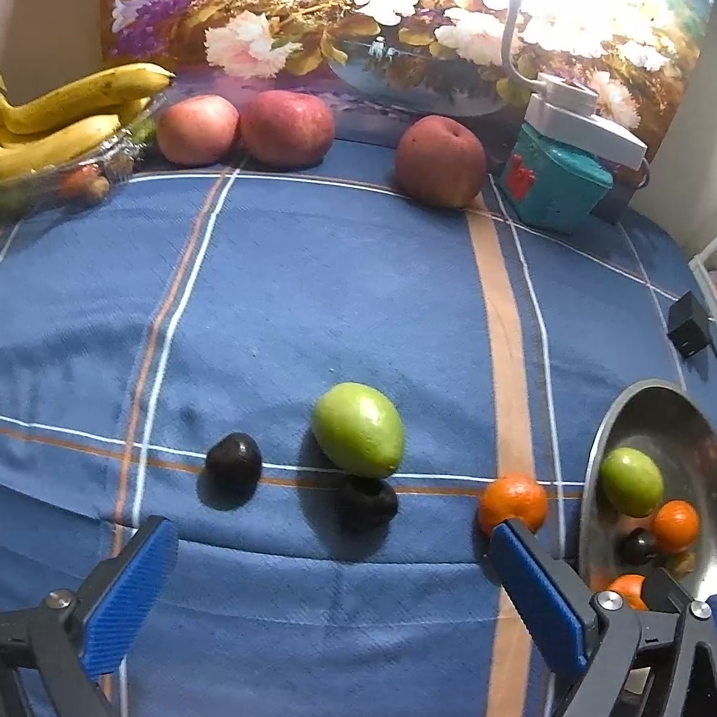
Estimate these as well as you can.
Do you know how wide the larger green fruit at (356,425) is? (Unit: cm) Approx. 4.3 centimetres
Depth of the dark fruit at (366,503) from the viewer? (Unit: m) Approx. 0.165 metres
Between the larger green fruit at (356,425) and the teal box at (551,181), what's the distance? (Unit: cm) Approx. 27.5 centimetres
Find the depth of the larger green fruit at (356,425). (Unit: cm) Approx. 15.6 centimetres
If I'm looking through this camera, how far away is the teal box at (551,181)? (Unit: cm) Approx. 23.4 centimetres
